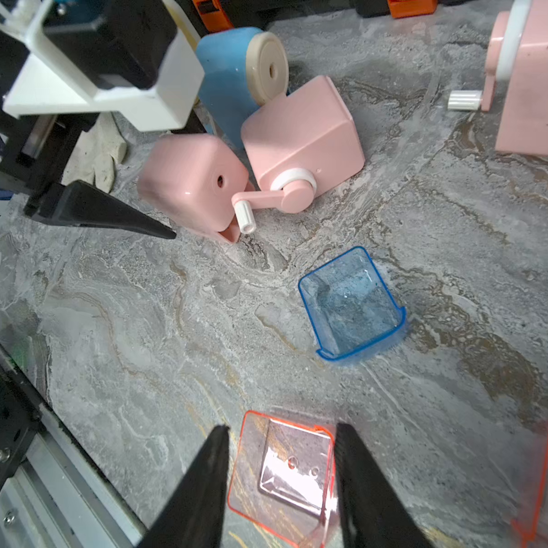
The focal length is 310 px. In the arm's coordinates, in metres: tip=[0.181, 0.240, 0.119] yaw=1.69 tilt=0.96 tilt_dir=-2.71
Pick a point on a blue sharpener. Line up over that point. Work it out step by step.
Blue sharpener: pixel (238, 71)
Spot straight below the gripper: (357, 432)
Gap right in the image ≈ -0.051 m
Gap up in the image ≈ 0.227 m
Image right, in the arm's axes = (cos(yaw), sin(yaw)) = (cos(1.69), sin(1.69)) = (-0.119, 0.993)
Image up, in the arm's axes = (-sin(yaw), cos(yaw)) = (-0.993, -0.119)
Move = gap right · image right + gap up · image up = -0.051 · (-0.119, 0.993) + 0.227 · (-0.993, -0.119) = (-0.219, -0.078) m
Target = tip + move = (0.181, 0.240) + (-0.219, -0.078) = (-0.038, 0.162) m
Distance to move = √((-0.219)² + (-0.078)²) = 0.232 m
Lined up before the move (within 0.02 m)? 0.232 ≥ 0.02, so no
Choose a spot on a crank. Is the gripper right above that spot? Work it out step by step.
Crank: pixel (296, 197)
Spot straight below the gripper: (357, 432)
Gap right in the image ≈ -0.025 m
Gap up in the image ≈ 0.145 m
Image right, in the arm's axes = (cos(yaw), sin(yaw)) = (cos(1.69), sin(1.69)) = (-0.119, 0.993)
Image up, in the arm's axes = (-sin(yaw), cos(yaw)) = (-0.993, -0.119)
Move = gap right · image right + gap up · image up = -0.025 · (-0.119, 0.993) + 0.145 · (-0.993, -0.119) = (-0.141, -0.042) m
Target = tip + move = (0.181, 0.240) + (-0.141, -0.042) = (0.040, 0.198) m
Distance to move = √((-0.141)² + (-0.042)²) = 0.147 m
Lined up (within 0.02 m)? 0.147 ≥ 0.02, so no
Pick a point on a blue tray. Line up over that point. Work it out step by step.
Blue tray: pixel (350, 308)
Spot straight below the gripper: (357, 432)
Gap right in the image ≈ 0.002 m
Gap up in the image ≈ 0.072 m
Image right, in the arm's axes = (cos(yaw), sin(yaw)) = (cos(1.69), sin(1.69)) = (-0.119, 0.993)
Image up, in the arm's axes = (-sin(yaw), cos(yaw)) = (-0.993, -0.119)
Move = gap right · image right + gap up · image up = 0.002 · (-0.119, 0.993) + 0.072 · (-0.993, -0.119) = (-0.072, -0.007) m
Target = tip + move = (0.181, 0.240) + (-0.072, -0.007) = (0.109, 0.233) m
Distance to move = √((-0.072)² + (-0.007)²) = 0.072 m
Lined up before the move (within 0.02 m)? 0.072 ≥ 0.02, so no
